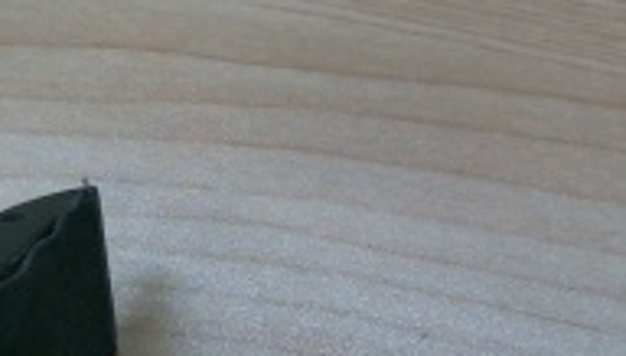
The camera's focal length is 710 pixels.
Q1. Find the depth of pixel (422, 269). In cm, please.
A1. around 10.0 cm

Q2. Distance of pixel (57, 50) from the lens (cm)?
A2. around 12.3 cm

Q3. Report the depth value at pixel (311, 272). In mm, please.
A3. around 101 mm

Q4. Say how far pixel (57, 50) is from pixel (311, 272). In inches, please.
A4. around 2.3 in

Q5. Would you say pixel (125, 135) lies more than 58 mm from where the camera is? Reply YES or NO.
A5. YES

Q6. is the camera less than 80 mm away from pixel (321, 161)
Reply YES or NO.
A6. NO

